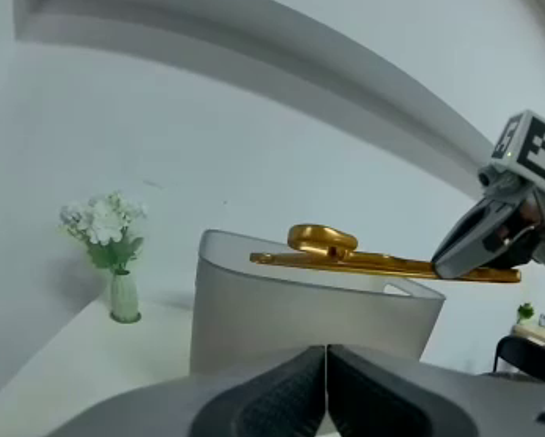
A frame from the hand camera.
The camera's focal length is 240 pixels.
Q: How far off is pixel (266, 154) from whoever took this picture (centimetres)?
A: Around 60.0 cm.
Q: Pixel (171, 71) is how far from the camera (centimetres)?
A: Around 53.2 cm.
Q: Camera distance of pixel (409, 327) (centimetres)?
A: Around 26.0 cm.
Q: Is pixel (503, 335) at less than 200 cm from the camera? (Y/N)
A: Y.
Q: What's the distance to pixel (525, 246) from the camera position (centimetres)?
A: Around 15.9 cm.
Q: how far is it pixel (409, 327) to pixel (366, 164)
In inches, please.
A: Around 20.5 in.
